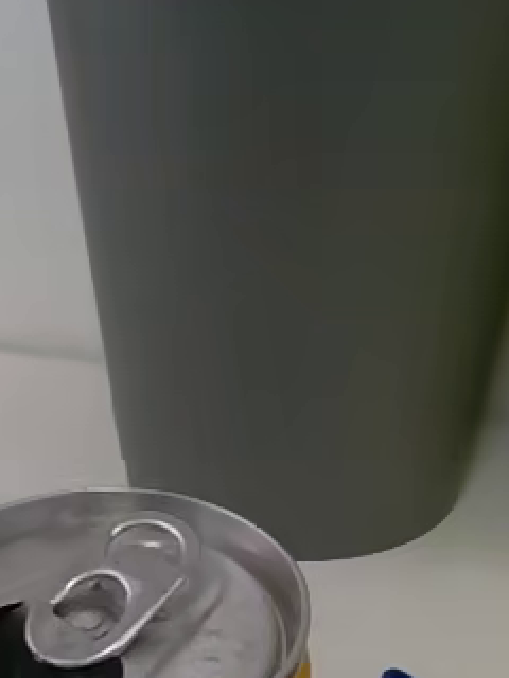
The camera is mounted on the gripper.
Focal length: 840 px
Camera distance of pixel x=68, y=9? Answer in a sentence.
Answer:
The depth of pixel x=68, y=9 is 284 mm.
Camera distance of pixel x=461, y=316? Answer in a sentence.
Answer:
The depth of pixel x=461, y=316 is 312 mm.
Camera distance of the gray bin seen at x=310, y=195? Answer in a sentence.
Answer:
The depth of the gray bin seen at x=310, y=195 is 272 mm.
